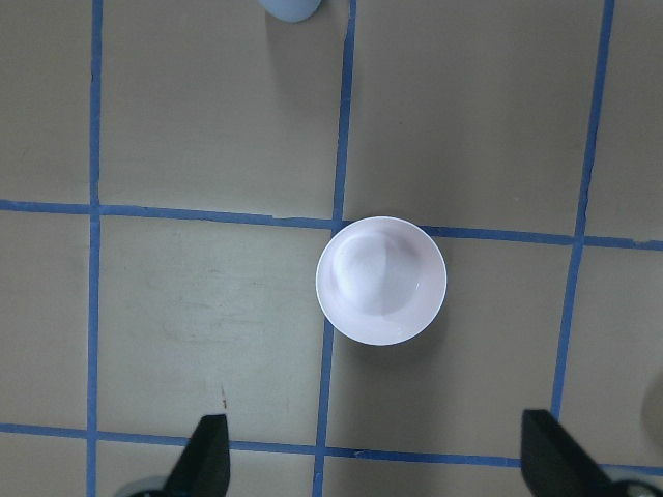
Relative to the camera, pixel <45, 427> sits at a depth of 50.9 centimeters.
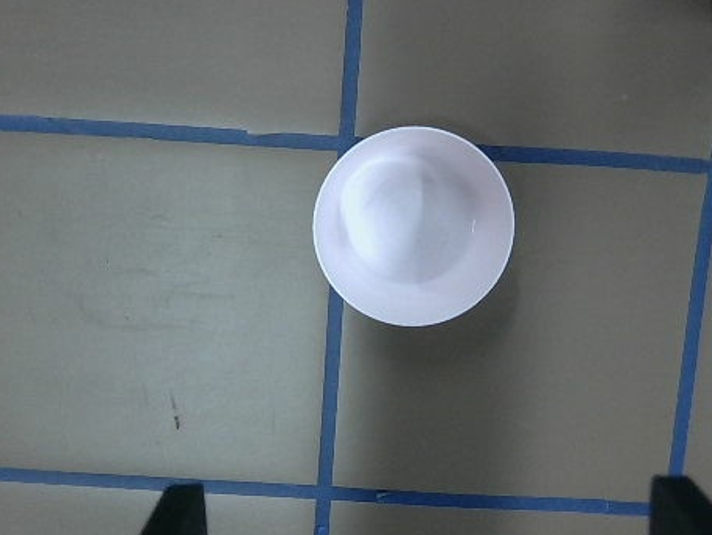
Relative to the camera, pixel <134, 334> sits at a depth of 49.3 centimeters.
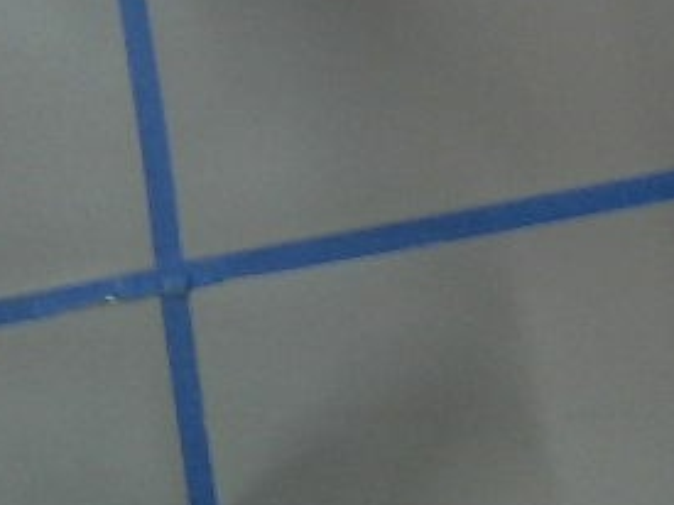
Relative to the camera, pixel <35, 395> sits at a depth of 39.8 centimeters.
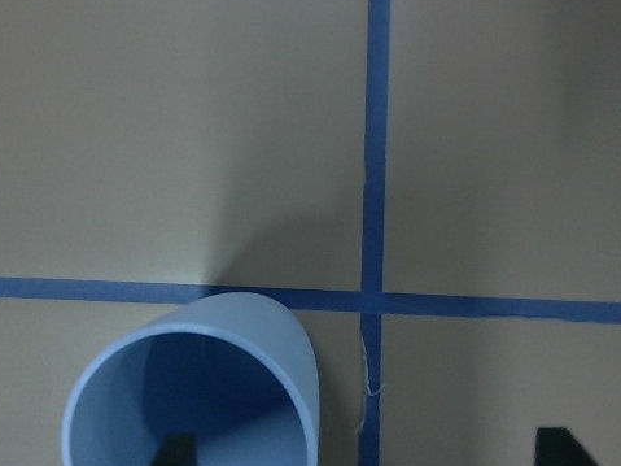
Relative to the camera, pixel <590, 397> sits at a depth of 27.5 centimeters.
